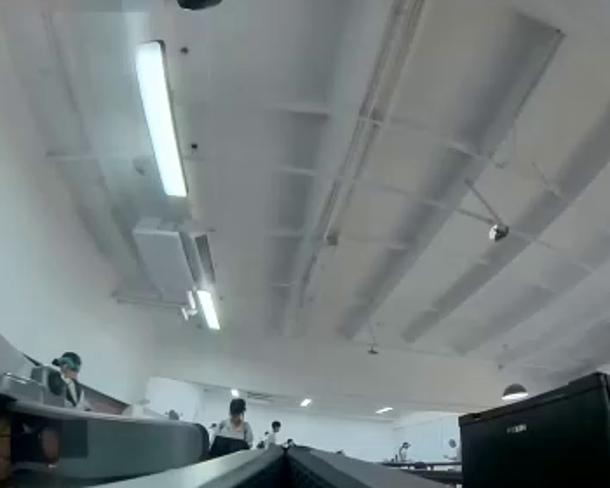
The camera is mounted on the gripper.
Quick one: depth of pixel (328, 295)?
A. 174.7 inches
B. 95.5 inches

A

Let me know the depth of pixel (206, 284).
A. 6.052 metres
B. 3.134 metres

B

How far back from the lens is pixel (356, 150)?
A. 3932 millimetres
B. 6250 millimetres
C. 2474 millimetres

C

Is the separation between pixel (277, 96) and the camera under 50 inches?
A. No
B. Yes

A

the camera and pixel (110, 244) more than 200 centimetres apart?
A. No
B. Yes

B

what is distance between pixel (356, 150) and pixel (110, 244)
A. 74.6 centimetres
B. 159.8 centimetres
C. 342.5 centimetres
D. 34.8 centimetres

C

